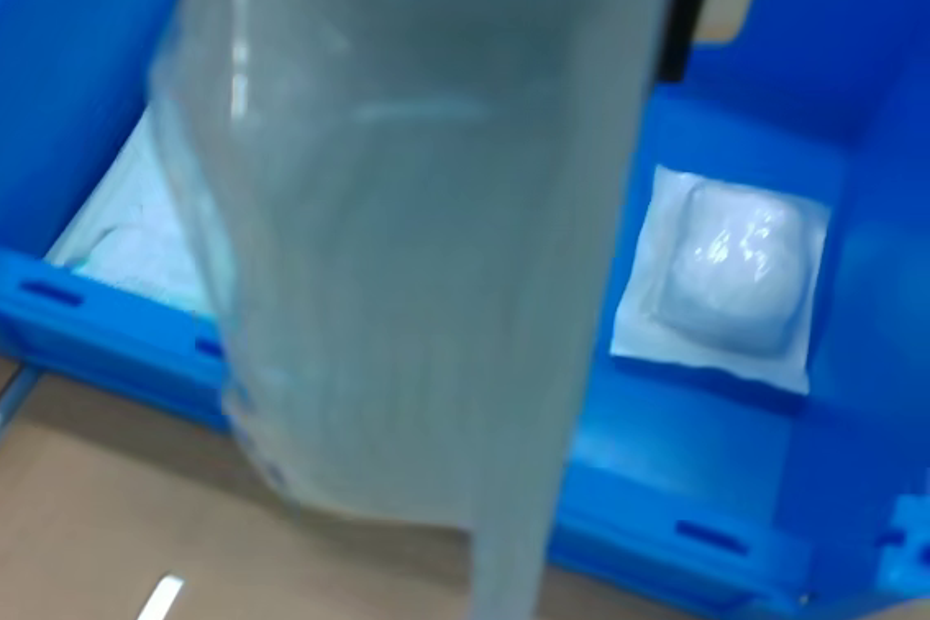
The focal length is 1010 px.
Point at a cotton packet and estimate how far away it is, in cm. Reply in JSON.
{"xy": [727, 253], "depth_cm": 36.8}
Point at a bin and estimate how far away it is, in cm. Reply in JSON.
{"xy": [760, 509], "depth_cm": 35.1}
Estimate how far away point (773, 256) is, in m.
0.367
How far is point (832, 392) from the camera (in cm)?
33.7
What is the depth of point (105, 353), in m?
0.326
